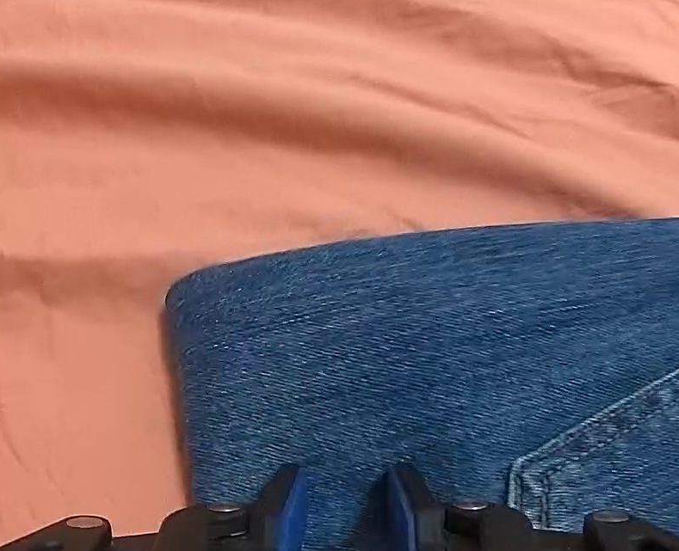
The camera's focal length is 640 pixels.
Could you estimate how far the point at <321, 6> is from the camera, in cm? 30.2
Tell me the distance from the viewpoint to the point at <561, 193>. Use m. 0.240
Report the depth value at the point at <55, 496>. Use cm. 15.5
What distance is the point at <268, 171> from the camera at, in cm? 22.7
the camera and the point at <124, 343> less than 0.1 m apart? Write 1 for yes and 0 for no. 0
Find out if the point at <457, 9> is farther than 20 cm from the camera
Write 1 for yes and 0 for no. 1
